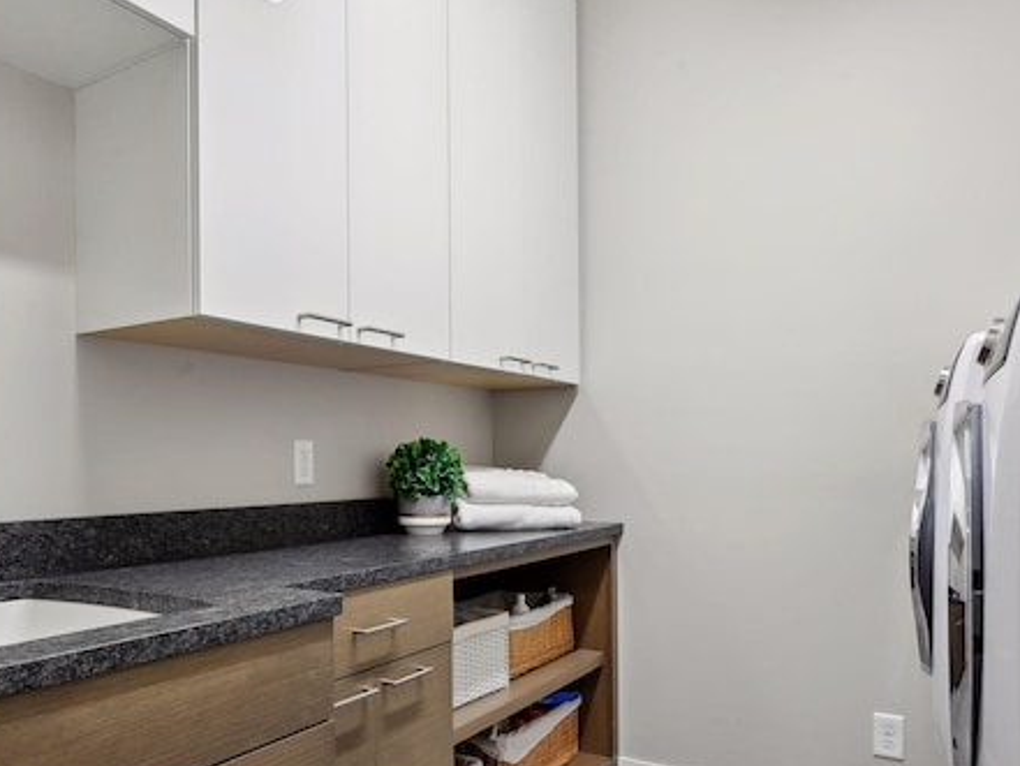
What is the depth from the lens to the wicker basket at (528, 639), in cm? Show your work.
Edge pixels: (460, 604), (574, 604)
Actual size parallel to the image plane ≈ 32.9 cm
Apparent size = 574 - 460 = 114 px
Focal length ≈ 840 px
Depth = focal length * actual size / apparent size = 840 * 32.9 / 114 = 242.4 cm
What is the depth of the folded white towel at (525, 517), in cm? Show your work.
Edge pixels: (453, 516), (581, 516)
Actual size parallel to the image plane ≈ 35.9 cm
Apparent size = 581 - 453 = 128 px
Depth = focal length * actual size / apparent size = 840 * 35.9 / 128 = 235.6 cm
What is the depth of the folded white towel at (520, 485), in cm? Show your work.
Edge pixels: (465, 485), (575, 487)
Actual size parallel to the image plane ≈ 31.5 cm
Apparent size = sqrt((575 - 465)^2 + (487 - 485)^2) = 110 px
Depth = focal length * actual size / apparent size = 840 * 31.5 / 110 = 240.5 cm
